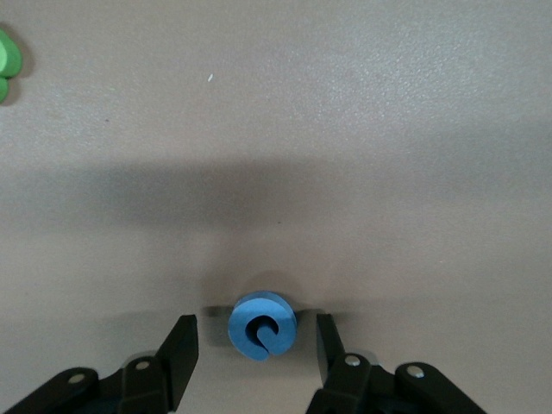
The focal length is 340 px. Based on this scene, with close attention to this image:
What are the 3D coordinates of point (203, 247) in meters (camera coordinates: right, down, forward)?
(-0.034, 0.018, 0.153)

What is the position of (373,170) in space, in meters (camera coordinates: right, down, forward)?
(0.040, -0.016, 0.142)

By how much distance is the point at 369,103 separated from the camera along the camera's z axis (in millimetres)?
137

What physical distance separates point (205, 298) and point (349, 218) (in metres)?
0.077

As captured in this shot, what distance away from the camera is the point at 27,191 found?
0.151m

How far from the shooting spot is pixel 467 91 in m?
0.134

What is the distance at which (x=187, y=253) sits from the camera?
0.504 ft

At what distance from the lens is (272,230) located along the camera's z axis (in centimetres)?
15.0

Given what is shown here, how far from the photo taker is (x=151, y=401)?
0.289 feet

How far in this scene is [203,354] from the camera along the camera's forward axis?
16.4 centimetres

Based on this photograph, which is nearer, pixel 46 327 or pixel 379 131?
pixel 379 131

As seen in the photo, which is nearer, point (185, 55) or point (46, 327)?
point (185, 55)

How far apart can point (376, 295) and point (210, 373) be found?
0.298 feet

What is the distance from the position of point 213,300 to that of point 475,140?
0.444 ft

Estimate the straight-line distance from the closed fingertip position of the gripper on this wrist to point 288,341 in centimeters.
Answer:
2.3

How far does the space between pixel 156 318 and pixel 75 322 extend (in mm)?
41

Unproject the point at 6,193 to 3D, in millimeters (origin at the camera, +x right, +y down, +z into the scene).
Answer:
(-125, -7, 152)

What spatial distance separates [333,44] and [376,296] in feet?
0.363

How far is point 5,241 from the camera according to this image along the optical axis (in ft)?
0.513

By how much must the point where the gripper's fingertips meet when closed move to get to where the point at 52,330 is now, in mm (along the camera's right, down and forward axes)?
(-102, 1, 1)

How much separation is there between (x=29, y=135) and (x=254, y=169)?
0.101 m

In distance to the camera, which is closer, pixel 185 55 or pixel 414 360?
pixel 185 55

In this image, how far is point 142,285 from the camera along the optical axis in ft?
0.518

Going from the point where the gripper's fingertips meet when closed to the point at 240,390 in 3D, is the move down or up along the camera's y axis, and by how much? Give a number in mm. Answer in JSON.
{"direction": "down", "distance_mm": 32}

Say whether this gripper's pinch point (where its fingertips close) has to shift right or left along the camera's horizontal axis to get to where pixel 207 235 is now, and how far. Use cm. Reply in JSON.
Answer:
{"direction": "left", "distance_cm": 2.1}
